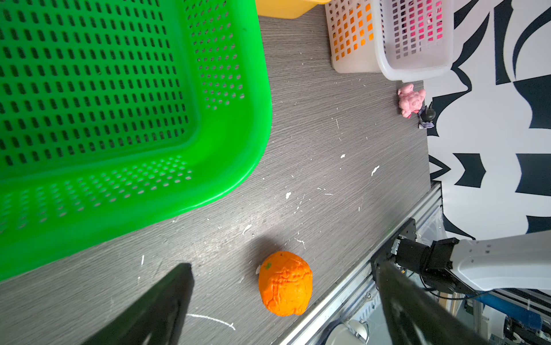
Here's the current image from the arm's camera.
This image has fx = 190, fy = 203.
[request] how far from the netted orange are the gripper tips right now
(in inches)
[reply] 5.9 inches.
[request] displacement to the green basket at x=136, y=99, fingertip origin, gripper axes
(in inches)
[reply] Left: 5.3 inches; up: 2.3 inches; forward: 4.9 inches.
